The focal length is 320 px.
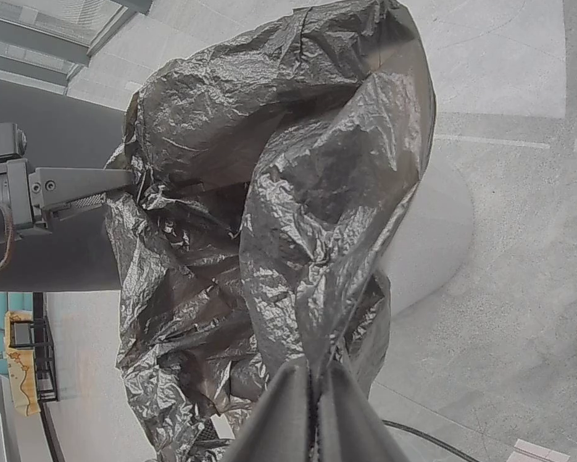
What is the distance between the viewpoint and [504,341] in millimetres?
273

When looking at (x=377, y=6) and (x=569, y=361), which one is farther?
(x=569, y=361)

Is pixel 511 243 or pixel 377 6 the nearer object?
pixel 377 6

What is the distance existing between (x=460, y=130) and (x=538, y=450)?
1.143 feet

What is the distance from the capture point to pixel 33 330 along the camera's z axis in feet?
8.654

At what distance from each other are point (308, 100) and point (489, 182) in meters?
0.261

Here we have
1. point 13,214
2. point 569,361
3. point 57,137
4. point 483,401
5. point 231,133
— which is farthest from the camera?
point 57,137

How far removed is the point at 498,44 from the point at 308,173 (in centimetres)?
33.6

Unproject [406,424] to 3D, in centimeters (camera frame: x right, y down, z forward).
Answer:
(13.6, 23.2, 33.9)

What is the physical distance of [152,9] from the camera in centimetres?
110.0

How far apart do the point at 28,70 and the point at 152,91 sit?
4.118 metres

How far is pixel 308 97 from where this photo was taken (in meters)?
0.117

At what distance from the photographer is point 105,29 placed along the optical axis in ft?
5.269

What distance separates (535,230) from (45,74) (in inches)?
167.61

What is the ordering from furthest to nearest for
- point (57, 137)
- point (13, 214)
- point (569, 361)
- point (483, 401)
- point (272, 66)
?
point (57, 137) > point (483, 401) > point (569, 361) > point (13, 214) > point (272, 66)

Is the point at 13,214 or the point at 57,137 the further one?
the point at 57,137

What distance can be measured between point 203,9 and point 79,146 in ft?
2.062

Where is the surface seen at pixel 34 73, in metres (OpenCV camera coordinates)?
(-2.864, -1.642, 2.735)

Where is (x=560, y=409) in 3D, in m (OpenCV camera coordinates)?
(0.255, 0.180, 0.227)

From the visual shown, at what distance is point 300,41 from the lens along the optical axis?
0.107 metres

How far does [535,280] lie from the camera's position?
0.256 meters

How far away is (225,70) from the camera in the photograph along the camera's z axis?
130mm

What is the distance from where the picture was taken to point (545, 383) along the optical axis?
24.1 centimetres
